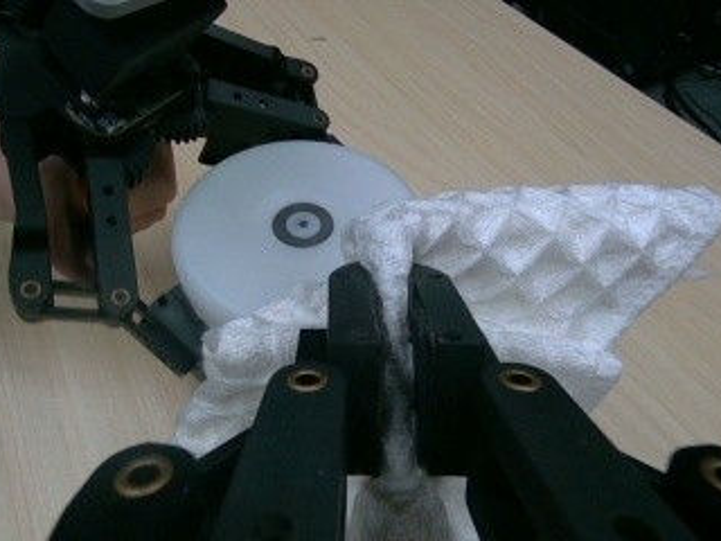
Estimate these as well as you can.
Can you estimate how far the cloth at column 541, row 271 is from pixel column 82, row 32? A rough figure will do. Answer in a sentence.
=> The estimated distance from the cloth at column 541, row 271 to pixel column 82, row 32 is 12 centimeters.
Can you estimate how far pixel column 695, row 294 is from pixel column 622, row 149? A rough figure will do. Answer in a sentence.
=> The estimated distance from pixel column 695, row 294 to pixel column 622, row 149 is 14 centimeters.
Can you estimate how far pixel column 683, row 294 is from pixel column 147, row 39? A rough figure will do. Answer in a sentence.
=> The estimated distance from pixel column 683, row 294 to pixel column 147, row 39 is 32 centimeters.
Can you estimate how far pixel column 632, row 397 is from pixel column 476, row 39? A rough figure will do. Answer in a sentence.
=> The estimated distance from pixel column 632, row 397 to pixel column 476, row 39 is 36 centimeters.
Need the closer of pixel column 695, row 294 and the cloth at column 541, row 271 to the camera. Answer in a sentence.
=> The nearer to the camera, of pixel column 695, row 294 and the cloth at column 541, row 271, is the cloth at column 541, row 271.
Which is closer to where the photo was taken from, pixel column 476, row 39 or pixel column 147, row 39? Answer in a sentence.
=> Of pixel column 147, row 39 and pixel column 476, row 39, the one nearer the lens is pixel column 147, row 39.
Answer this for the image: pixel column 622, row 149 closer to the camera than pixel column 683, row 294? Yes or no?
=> no
